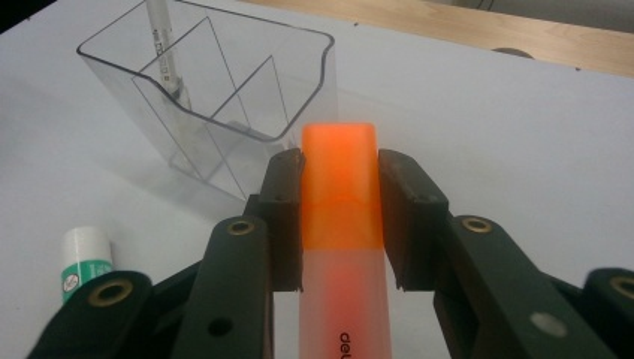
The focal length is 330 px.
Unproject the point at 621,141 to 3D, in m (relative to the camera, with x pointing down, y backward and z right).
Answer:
(-0.028, -0.229, 0.217)

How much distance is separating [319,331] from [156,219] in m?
0.183

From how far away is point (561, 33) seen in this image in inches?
12.99

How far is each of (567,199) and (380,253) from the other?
0.188 metres

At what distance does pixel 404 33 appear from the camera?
321 mm

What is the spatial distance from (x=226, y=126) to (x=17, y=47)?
401mm

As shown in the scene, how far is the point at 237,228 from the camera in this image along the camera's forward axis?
2.93 inches

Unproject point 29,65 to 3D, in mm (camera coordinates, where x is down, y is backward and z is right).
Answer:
(-125, -351, -312)

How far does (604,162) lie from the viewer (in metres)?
0.221

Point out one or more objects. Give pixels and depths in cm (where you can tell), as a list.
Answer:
- white pen (160,45): 20.0 cm
- holder (225,96)
- orange highlighter (340,180): 9.6 cm

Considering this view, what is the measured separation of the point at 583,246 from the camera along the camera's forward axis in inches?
7.51

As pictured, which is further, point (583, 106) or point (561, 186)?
point (583, 106)

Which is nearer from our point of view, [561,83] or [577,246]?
[577,246]

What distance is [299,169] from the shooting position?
0.318 feet

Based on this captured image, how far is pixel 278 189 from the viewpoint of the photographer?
83 millimetres

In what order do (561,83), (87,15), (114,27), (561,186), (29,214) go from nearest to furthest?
(114,27) → (561,186) → (29,214) → (561,83) → (87,15)

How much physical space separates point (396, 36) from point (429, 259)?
29.3 cm

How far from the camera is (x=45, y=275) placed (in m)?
0.209
